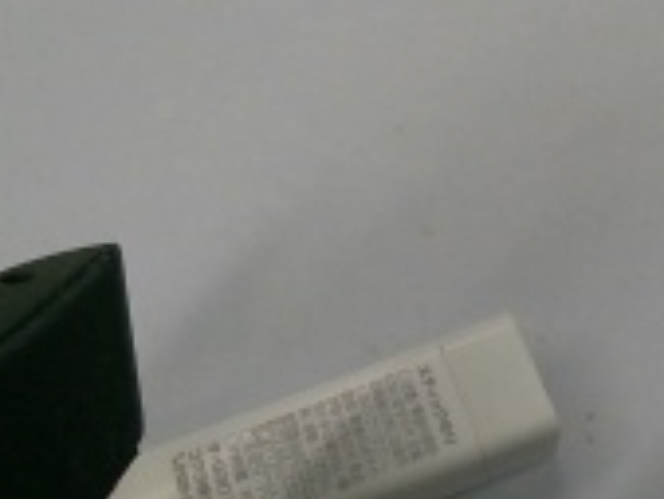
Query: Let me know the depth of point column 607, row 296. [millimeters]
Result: 142 millimeters
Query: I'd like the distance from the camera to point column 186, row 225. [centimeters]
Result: 16.6 centimeters
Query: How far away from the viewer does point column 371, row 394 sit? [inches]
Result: 4.8 inches
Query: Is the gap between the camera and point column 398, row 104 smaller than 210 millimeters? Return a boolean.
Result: true
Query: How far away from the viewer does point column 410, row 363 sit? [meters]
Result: 0.124 meters
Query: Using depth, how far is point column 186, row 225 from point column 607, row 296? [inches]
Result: 3.1 inches
